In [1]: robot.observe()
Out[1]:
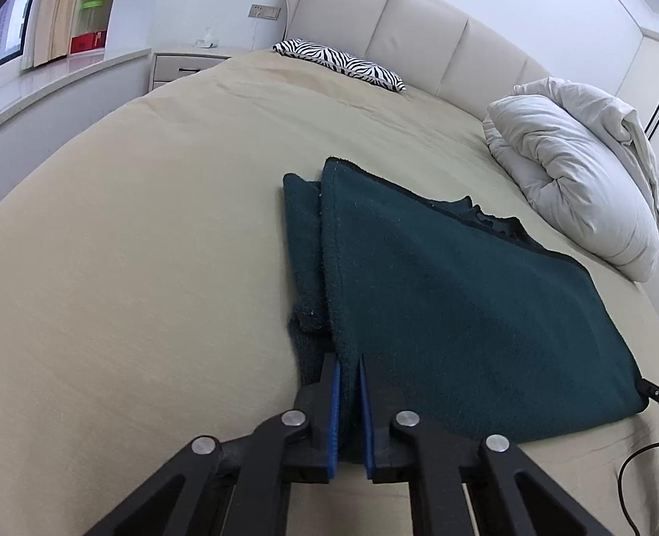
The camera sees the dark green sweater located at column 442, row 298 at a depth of 178 mm.
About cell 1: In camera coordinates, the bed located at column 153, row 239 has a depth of 159 mm.
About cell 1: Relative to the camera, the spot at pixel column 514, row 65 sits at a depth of 1084 mm.
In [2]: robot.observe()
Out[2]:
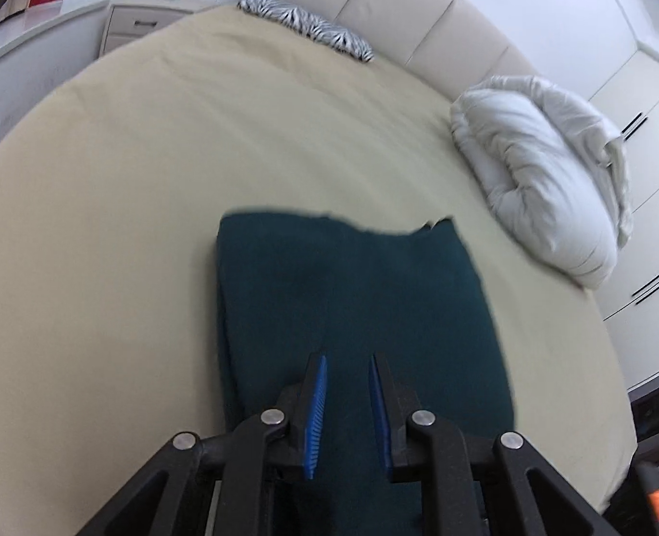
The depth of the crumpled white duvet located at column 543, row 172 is 438 mm.
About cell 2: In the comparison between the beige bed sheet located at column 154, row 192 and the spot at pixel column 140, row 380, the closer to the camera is the spot at pixel column 140, row 380.
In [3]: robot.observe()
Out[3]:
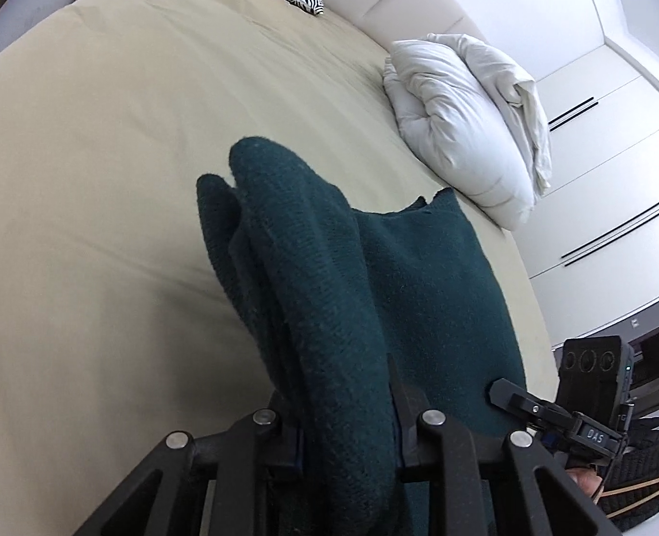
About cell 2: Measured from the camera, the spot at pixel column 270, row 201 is 234 mm away.
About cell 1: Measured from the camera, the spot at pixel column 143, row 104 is 304 mm away.
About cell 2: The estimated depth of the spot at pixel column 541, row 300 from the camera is 431 mm.
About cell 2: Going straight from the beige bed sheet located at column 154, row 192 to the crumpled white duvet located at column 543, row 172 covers 611 mm.
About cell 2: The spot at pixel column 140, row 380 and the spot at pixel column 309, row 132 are 318 mm apart.
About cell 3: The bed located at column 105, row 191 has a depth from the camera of 156 mm.
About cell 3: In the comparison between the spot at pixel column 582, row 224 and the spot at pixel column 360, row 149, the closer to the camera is the spot at pixel column 360, row 149.
